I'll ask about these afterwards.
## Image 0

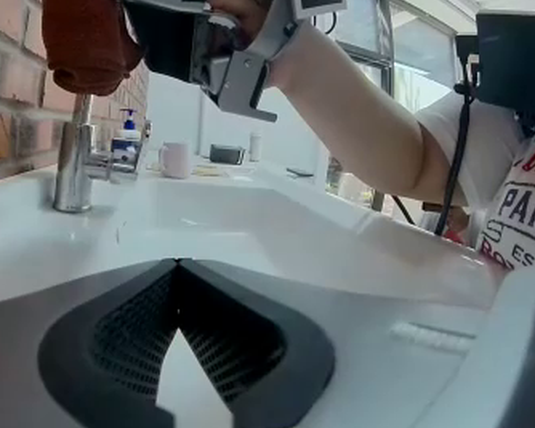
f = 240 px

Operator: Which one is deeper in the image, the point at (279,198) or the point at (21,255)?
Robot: the point at (279,198)
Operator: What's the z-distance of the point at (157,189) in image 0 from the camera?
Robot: 46.7 centimetres
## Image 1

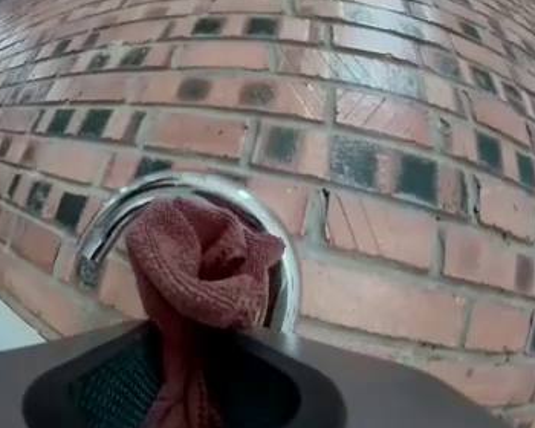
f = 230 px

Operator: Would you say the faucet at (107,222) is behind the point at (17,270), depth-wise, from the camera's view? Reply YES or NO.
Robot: NO
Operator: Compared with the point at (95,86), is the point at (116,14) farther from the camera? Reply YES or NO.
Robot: YES
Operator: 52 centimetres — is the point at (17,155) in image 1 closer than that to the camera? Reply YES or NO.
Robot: YES
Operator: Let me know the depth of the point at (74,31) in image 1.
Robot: 28.7 centimetres
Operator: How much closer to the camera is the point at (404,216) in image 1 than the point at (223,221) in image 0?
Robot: 35.7 centimetres
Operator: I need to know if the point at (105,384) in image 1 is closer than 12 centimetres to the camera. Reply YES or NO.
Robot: YES
